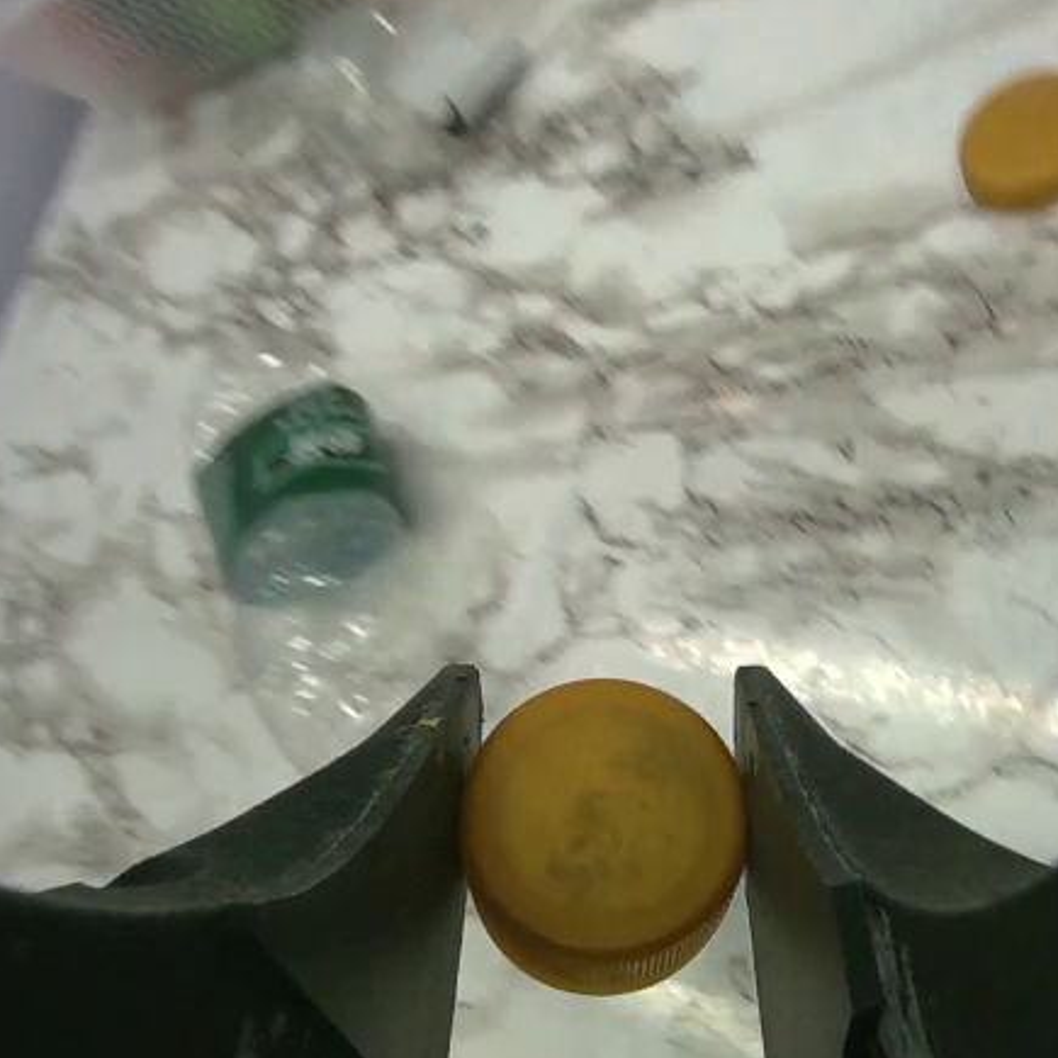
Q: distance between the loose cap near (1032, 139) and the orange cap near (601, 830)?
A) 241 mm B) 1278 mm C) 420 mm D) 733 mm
A
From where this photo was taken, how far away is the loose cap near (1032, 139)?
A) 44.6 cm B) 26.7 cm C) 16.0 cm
B
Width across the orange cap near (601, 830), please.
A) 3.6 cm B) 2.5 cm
A
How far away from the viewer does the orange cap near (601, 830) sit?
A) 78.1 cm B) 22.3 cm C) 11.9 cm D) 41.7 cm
C
